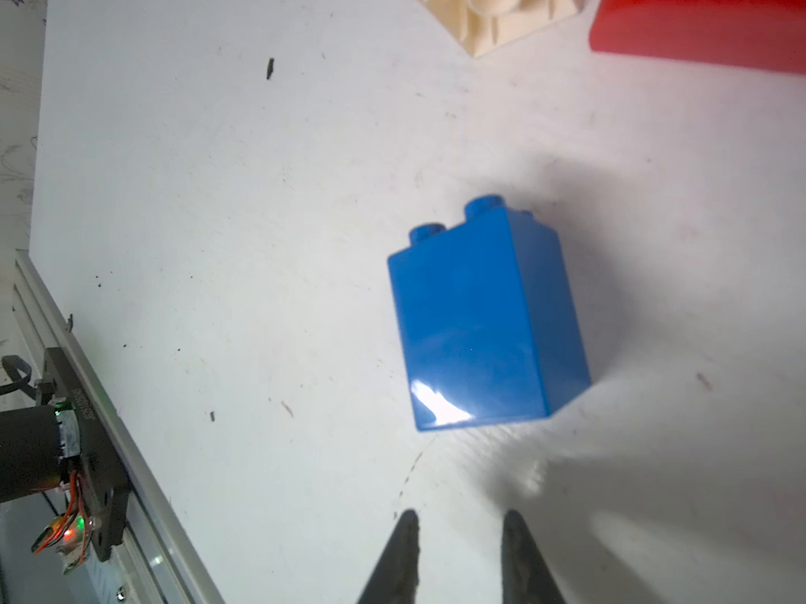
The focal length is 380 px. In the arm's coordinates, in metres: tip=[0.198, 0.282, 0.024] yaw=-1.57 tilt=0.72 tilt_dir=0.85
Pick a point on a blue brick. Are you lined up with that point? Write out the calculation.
Blue brick: pixel (487, 318)
Spot straight below the gripper: (490, 501)
Gap right in the image ≈ 0.015 m
Gap up in the image ≈ 0.050 m
Image right, in the arm's axes = (cos(yaw), sin(yaw)) = (cos(-1.57), sin(-1.57)) = (0.001, -1.000)
Image up, in the arm's axes = (-sin(yaw), cos(yaw)) = (1.000, 0.001)
Move = gap right × image right + gap up × image up = 0.015 × (0.001, -1.000) + 0.050 × (1.000, 0.001) = (0.050, -0.015) m
Target = tip + move = (0.198, 0.282) + (0.050, -0.015) = (0.248, 0.267) m
Length of the move = √(0.050² + (-0.015)²) = 0.052 m
Lined up (within 0.02 m)? 0.052 ≥ 0.02, so no
